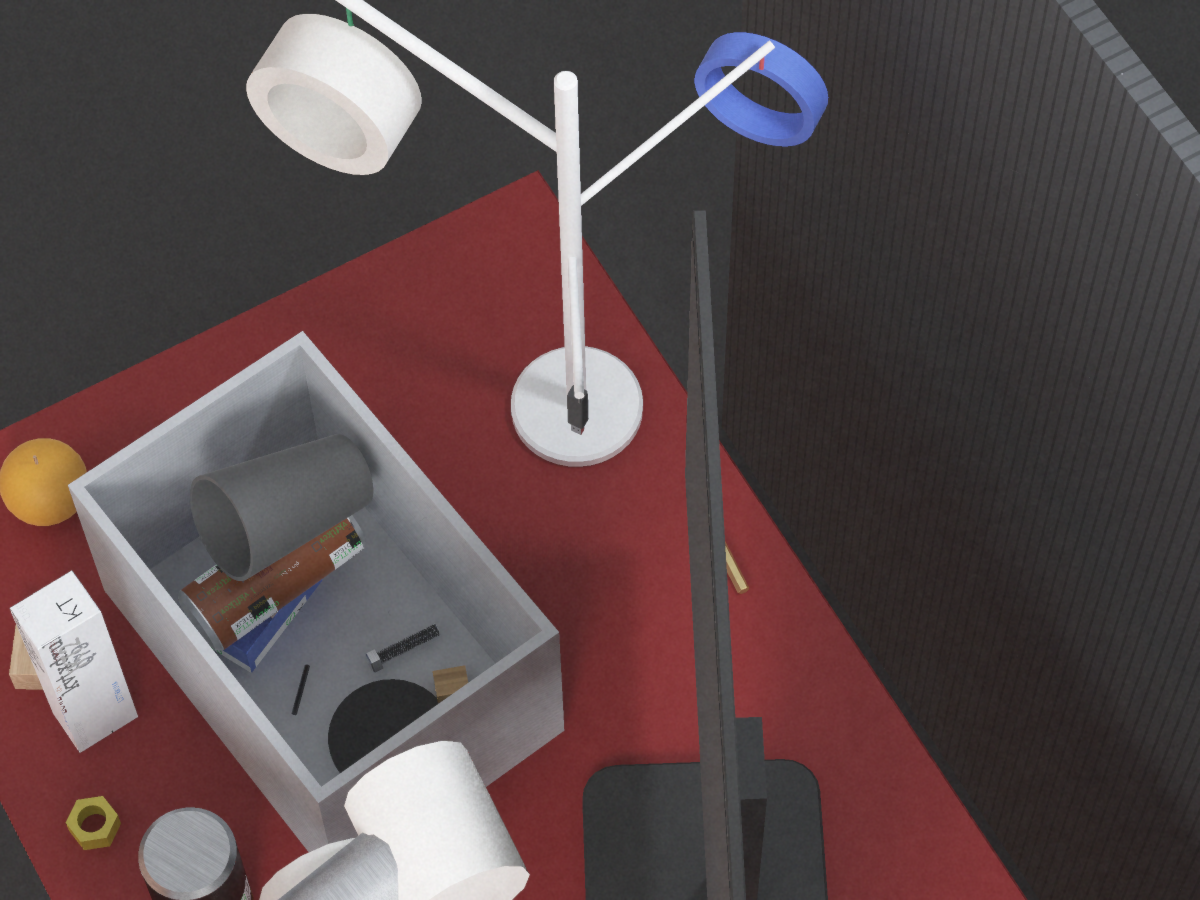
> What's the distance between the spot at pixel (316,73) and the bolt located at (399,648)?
Approximately 0.46 m
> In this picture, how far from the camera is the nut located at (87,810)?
Approximately 2.24 m
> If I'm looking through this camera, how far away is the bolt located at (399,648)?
Approximately 2.30 m
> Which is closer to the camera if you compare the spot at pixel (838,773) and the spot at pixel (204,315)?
The spot at pixel (838,773)
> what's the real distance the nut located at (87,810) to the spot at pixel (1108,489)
Approximately 0.77 m
